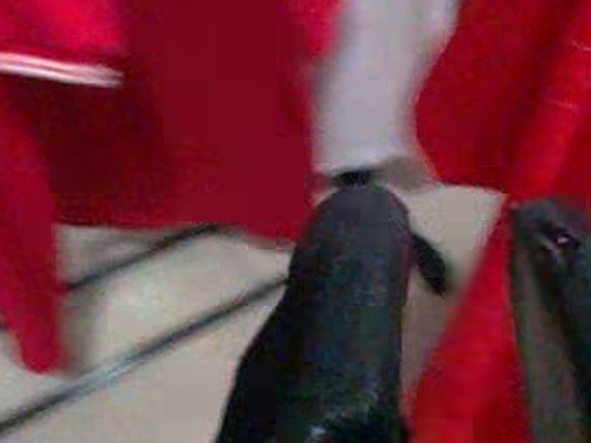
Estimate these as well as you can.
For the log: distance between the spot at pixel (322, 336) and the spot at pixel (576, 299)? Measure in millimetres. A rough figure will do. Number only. 25
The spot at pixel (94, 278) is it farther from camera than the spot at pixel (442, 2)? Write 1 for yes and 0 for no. 1
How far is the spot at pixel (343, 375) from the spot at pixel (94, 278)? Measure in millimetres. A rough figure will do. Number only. 920
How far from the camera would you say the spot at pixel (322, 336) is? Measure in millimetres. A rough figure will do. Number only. 68
